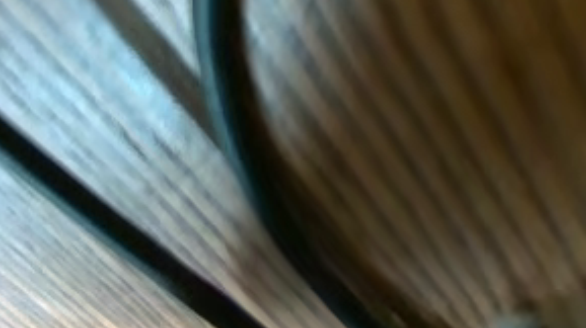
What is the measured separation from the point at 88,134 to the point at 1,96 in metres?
0.012

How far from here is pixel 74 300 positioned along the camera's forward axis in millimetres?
118

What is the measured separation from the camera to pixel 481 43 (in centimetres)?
6.5

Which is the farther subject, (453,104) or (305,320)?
(305,320)

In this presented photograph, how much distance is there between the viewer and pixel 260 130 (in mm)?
81

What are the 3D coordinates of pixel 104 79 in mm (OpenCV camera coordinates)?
(-23, -10, 82)

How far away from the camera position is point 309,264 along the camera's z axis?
3.63 inches

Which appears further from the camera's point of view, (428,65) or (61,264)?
(61,264)

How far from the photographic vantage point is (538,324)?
0.293ft

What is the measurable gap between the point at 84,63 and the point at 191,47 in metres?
0.015

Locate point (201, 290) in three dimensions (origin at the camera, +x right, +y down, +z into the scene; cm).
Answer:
(-1.4, 2.0, 10.5)

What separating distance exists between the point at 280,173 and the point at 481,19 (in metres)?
0.033

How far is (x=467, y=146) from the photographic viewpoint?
0.073 m

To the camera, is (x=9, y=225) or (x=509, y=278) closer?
(x=509, y=278)

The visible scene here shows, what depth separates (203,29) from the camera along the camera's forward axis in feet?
0.234

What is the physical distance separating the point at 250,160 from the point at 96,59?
0.022 meters

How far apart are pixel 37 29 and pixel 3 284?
0.193 ft

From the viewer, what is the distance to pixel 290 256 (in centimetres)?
9.1

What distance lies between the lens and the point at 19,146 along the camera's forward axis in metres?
0.094

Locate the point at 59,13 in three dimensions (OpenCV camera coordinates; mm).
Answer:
(-27, -17, 78)
